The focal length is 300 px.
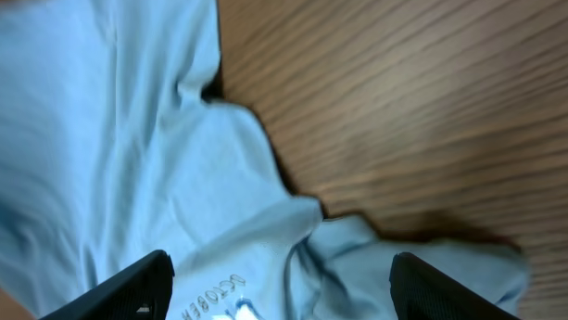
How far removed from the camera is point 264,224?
245mm

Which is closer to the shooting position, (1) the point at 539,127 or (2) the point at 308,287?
(1) the point at 539,127

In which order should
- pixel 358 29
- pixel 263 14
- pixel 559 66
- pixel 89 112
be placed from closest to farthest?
pixel 559 66
pixel 358 29
pixel 263 14
pixel 89 112

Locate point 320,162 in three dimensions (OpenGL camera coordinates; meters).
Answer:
(0.026, -0.002, -0.215)

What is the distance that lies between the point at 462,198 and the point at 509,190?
23 millimetres

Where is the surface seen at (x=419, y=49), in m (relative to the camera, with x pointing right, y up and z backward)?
(0.080, 0.065, -0.176)

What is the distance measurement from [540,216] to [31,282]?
580 millimetres

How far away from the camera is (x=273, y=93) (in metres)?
0.223

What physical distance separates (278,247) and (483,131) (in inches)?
6.28

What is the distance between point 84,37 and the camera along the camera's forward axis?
295 millimetres

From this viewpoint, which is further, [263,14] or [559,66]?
[263,14]

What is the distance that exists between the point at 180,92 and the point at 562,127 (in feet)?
0.843

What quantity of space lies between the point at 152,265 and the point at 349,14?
0.181 m

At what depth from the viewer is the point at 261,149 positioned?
0.235 metres

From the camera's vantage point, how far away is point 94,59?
0.969 feet

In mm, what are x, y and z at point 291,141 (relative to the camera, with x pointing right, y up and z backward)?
(5, 14, -223)

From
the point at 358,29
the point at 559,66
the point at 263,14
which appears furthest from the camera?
the point at 263,14

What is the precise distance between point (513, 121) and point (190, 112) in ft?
0.754

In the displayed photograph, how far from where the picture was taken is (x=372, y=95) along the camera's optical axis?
0.630 feet

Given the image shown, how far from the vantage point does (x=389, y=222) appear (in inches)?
7.88

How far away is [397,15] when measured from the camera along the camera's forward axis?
0.179 metres

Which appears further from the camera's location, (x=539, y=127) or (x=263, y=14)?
(x=263, y=14)

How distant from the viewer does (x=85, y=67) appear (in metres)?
0.301
